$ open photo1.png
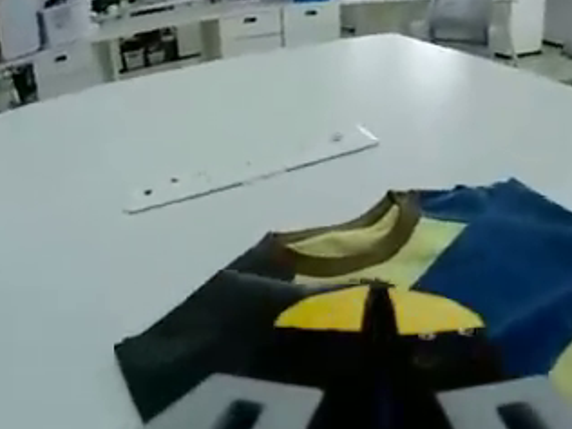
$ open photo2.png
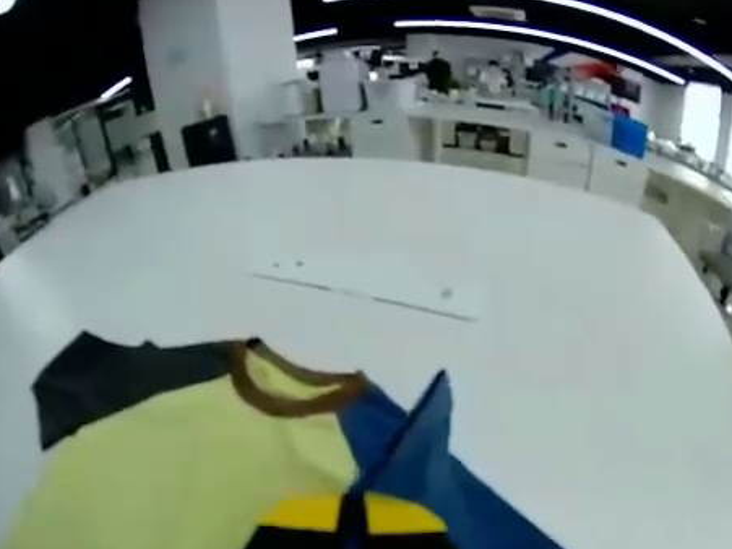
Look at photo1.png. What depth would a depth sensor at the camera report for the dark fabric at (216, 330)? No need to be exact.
About 24 cm
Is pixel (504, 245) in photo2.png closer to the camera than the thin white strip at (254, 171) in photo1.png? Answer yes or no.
No
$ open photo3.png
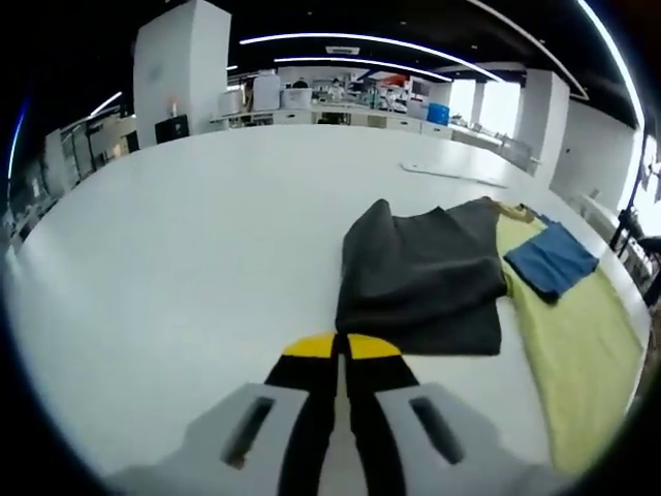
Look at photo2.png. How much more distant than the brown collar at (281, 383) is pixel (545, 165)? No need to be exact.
About 158 cm
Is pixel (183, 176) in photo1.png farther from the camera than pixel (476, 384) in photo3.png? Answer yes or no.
Yes
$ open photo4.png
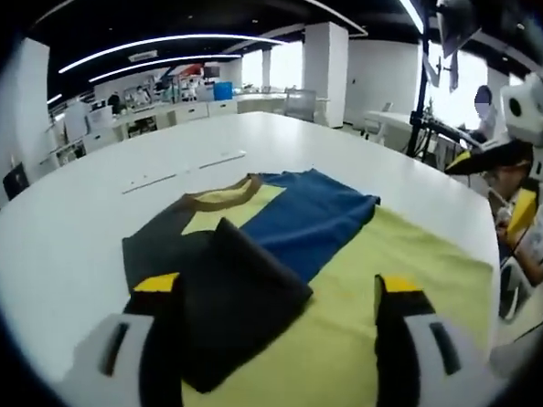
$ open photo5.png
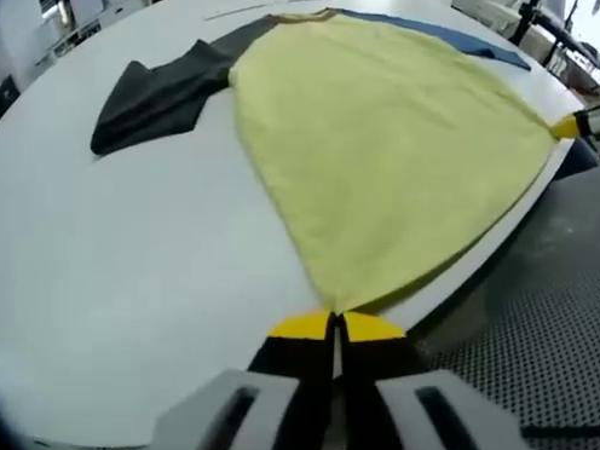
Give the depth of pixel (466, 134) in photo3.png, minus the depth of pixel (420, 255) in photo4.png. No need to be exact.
202 cm
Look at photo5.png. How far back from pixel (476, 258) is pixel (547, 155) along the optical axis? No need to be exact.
About 4 cm
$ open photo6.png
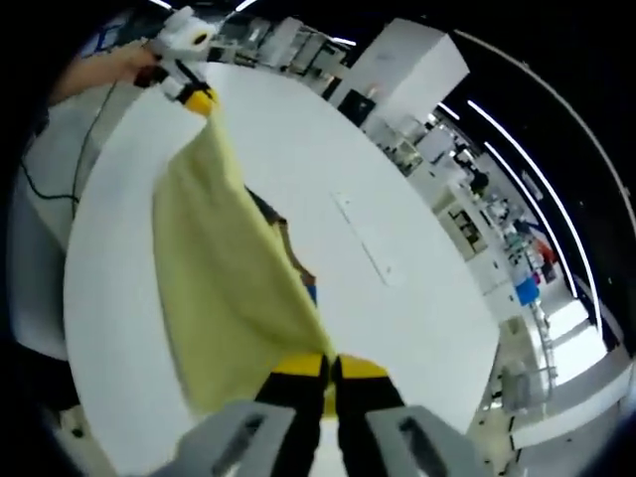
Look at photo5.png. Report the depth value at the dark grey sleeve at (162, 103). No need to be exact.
About 22 cm
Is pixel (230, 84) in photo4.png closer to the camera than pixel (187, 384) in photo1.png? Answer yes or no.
No
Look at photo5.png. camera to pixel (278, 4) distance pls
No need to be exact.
About 38 cm
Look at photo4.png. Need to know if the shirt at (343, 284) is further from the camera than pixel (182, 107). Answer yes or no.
No
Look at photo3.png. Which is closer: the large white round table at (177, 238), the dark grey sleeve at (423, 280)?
The dark grey sleeve
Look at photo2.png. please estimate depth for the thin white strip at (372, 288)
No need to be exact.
About 41 cm
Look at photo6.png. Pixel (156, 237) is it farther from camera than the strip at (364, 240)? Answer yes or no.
No
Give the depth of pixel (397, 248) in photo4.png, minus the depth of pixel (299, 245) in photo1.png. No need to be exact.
-10 cm
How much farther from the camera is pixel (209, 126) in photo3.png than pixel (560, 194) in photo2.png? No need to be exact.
132 cm
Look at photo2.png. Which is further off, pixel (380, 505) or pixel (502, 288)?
Pixel (502, 288)
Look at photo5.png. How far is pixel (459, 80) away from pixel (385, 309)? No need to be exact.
About 29 cm
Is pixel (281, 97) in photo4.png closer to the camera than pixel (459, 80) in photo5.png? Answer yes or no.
No
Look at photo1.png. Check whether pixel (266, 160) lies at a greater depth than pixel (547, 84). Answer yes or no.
No
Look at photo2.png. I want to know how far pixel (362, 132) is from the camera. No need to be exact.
About 223 cm
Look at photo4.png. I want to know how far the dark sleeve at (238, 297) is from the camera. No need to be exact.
About 15 cm
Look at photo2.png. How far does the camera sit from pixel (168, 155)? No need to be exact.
About 284 cm
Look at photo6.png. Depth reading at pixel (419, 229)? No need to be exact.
About 67 cm
